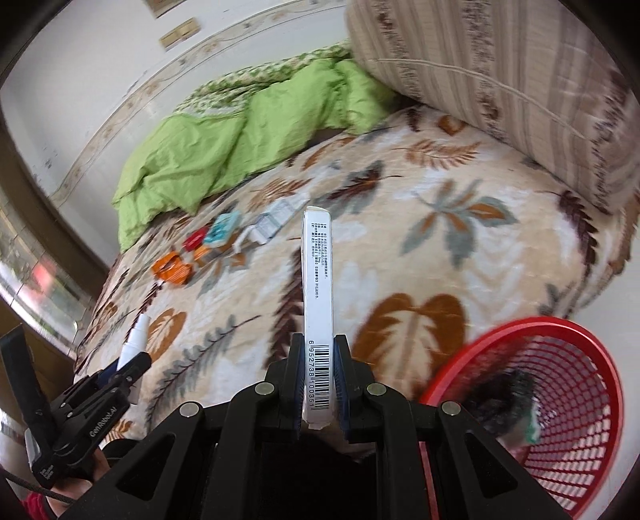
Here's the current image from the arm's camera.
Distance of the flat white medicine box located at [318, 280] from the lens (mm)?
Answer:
Roughly 111 millimetres.
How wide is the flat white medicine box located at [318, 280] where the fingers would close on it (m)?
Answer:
Looks like 0.013 metres.
